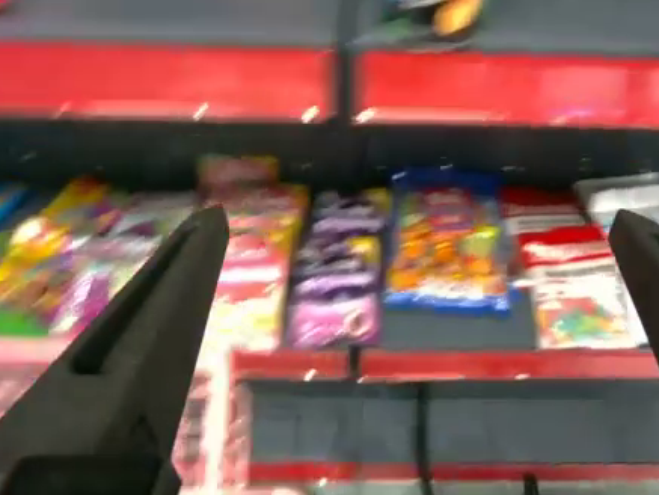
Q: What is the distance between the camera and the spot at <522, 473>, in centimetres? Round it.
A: around 89 cm
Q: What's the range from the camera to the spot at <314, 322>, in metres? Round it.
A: around 0.62 m
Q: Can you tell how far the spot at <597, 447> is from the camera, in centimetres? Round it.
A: around 90 cm
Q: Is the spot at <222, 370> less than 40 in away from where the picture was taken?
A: yes
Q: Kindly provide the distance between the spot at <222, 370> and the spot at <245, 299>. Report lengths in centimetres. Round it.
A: around 26 cm
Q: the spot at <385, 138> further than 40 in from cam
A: no
